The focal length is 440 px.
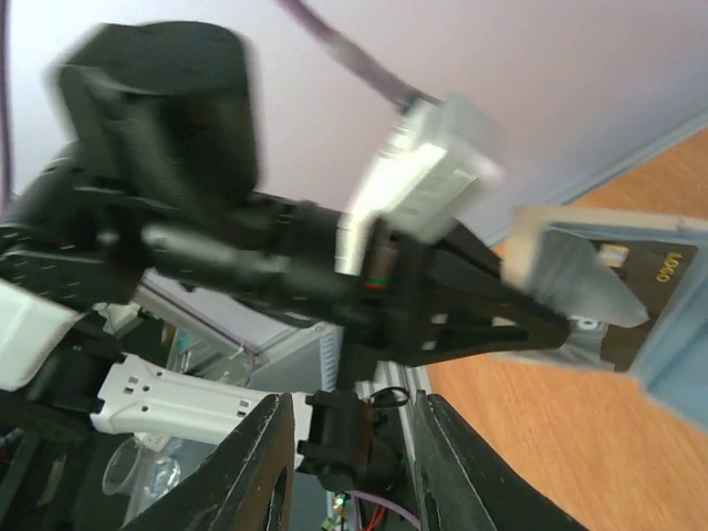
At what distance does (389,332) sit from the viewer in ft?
0.580

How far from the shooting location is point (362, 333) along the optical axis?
170mm

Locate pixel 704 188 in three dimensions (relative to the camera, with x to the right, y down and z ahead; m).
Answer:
(0.394, -0.082, 0.480)

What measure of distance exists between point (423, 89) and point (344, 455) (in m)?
0.431

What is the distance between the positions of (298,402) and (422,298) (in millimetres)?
300

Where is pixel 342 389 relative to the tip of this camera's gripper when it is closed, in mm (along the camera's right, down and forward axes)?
(-5, 24, 103)

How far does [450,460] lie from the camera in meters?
0.071

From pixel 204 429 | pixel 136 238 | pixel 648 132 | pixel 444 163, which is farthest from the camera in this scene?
pixel 648 132

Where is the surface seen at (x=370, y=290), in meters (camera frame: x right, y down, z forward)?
(0.007, 0.011, 0.168)

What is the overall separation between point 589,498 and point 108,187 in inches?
17.45

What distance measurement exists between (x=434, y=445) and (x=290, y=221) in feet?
0.451

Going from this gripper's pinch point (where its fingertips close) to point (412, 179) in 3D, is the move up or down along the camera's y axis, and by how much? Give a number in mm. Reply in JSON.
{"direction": "up", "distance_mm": 60}

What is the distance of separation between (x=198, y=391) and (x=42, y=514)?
3190 mm

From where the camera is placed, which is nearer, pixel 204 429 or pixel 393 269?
pixel 393 269

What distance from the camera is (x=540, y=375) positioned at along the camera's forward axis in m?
0.474

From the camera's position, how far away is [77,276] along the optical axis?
202 millimetres

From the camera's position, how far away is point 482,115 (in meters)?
0.150

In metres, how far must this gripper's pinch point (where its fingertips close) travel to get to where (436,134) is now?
0.086

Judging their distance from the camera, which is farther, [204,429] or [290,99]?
[290,99]

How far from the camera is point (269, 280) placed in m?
0.197

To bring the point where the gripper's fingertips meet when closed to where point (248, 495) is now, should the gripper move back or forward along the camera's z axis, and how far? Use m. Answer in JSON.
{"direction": "back", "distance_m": 0.030}

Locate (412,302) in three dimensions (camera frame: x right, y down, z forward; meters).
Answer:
(0.024, 0.016, 0.169)

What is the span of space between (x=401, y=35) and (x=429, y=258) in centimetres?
41.0

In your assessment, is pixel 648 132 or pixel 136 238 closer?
pixel 136 238

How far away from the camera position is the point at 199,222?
19.0cm

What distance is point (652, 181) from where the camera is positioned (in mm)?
526

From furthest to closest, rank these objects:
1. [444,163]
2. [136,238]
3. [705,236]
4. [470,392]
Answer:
[470,392] → [136,238] → [705,236] → [444,163]
